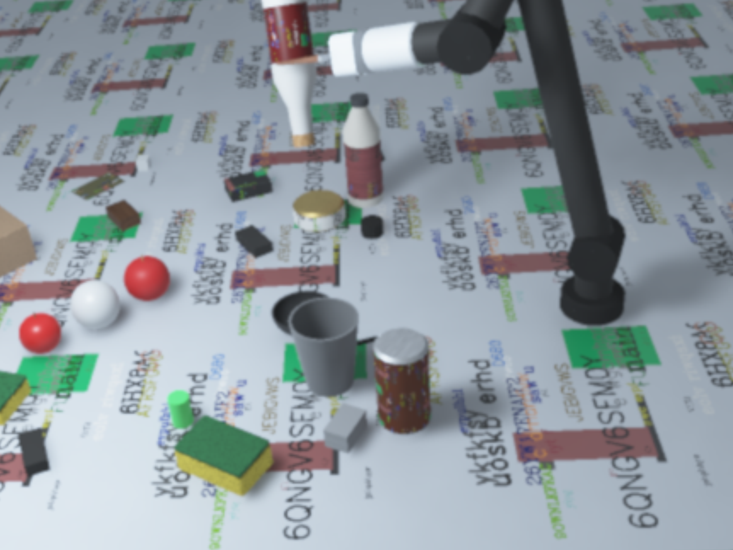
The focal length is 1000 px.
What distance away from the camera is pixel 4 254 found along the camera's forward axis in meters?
1.566

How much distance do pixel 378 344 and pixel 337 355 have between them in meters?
0.080

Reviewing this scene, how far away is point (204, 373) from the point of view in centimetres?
136.0

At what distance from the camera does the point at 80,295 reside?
1413mm

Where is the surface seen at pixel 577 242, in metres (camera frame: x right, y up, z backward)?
(0.275, 0.043, -1.336)

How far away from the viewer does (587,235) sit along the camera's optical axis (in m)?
1.335

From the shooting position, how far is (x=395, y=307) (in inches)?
57.40

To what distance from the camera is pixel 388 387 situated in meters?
1.203

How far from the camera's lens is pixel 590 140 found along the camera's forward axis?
4.195ft

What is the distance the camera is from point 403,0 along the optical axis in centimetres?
246.0

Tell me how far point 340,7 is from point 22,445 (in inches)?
60.63

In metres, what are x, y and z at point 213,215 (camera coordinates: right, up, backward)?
(-0.261, 0.102, -1.695)

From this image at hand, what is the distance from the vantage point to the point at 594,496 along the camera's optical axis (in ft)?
3.787

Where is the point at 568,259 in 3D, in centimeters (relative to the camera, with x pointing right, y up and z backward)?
(26.7, 2.1, -135.4)
